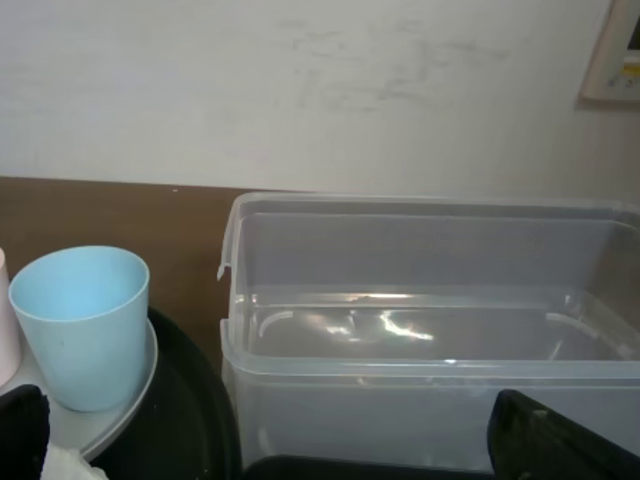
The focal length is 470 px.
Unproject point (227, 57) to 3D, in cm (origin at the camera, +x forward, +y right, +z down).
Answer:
(54.0, -11.0, -21.6)

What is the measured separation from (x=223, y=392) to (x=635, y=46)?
22.86 inches

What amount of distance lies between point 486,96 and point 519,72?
42mm

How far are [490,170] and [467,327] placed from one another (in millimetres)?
297

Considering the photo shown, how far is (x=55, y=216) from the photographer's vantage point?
0.509 metres

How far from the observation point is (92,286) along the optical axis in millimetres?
292

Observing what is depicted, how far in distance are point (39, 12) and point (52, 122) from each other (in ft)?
0.426

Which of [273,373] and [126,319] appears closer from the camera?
[273,373]

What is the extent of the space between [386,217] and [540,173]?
1.176 ft

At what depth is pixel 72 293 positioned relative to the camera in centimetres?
28.8

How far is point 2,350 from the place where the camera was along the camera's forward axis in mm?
265

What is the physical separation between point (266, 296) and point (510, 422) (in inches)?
12.32

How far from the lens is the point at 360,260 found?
389 millimetres

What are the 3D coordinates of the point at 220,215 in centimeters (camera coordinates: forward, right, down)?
(54.5, -11.9, -3.0)

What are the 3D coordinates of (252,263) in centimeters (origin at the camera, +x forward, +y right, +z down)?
(37.2, -5.5, 1.9)

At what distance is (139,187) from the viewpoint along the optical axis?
59.6 cm

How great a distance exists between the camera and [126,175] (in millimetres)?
603

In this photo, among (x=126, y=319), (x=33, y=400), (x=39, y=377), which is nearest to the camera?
(x=33, y=400)

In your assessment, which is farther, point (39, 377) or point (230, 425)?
point (39, 377)

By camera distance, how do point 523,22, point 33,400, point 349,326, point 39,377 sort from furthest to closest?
point 523,22
point 349,326
point 39,377
point 33,400

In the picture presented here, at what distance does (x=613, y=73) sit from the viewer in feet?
1.870

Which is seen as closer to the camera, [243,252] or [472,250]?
[243,252]

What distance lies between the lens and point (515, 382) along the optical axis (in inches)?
8.31
